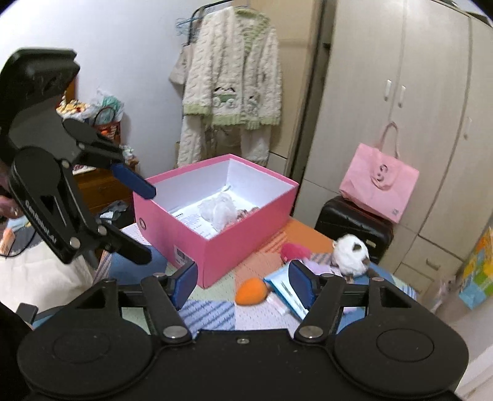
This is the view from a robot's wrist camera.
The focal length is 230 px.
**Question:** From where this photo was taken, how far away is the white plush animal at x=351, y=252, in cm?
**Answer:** 40.5

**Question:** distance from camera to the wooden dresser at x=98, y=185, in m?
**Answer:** 1.055

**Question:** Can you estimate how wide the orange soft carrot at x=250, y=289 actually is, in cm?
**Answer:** 5.6

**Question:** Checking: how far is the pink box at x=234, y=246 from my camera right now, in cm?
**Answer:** 37.0

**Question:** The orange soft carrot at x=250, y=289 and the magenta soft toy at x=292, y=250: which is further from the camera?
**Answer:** magenta soft toy

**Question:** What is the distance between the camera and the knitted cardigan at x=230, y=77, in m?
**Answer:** 0.962

